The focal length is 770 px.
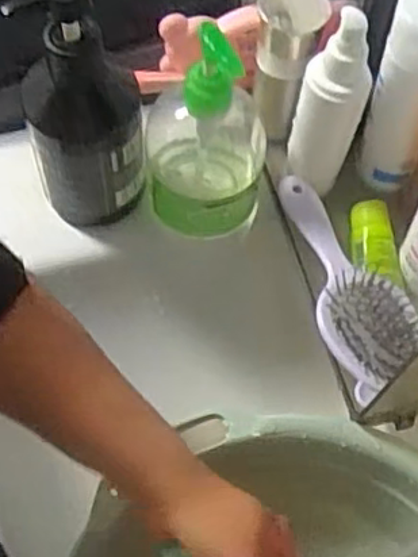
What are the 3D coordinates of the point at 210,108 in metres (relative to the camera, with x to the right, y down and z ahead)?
(0.001, -0.105, 0.508)

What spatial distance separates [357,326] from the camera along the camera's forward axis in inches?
19.95

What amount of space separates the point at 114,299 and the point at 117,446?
22.7cm

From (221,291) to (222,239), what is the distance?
0.040 meters

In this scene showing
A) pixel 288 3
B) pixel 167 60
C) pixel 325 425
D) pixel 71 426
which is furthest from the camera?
pixel 167 60

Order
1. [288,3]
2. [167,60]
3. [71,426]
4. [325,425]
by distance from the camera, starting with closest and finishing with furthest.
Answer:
[71,426], [325,425], [288,3], [167,60]

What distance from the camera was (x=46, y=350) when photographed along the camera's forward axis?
1.262 feet

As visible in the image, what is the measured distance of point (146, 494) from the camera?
1.331ft

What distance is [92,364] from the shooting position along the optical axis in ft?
1.319

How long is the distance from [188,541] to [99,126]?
0.267 m

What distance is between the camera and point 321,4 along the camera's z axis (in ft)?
1.777

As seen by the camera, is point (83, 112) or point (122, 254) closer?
point (83, 112)

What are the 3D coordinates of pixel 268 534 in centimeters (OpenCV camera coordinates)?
(3.4, 14.5, 42.3)

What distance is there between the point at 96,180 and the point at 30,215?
8.2 centimetres

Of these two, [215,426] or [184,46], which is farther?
[184,46]

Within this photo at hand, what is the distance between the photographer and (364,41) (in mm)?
491

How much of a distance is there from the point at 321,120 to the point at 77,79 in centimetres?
16.7

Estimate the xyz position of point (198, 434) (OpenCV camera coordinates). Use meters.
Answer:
(-0.007, 0.101, 0.491)

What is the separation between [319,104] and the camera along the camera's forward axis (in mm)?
543

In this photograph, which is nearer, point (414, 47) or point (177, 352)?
point (414, 47)

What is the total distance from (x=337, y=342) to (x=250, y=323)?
117 mm

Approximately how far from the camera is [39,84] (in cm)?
54.8

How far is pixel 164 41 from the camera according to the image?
23.27 inches
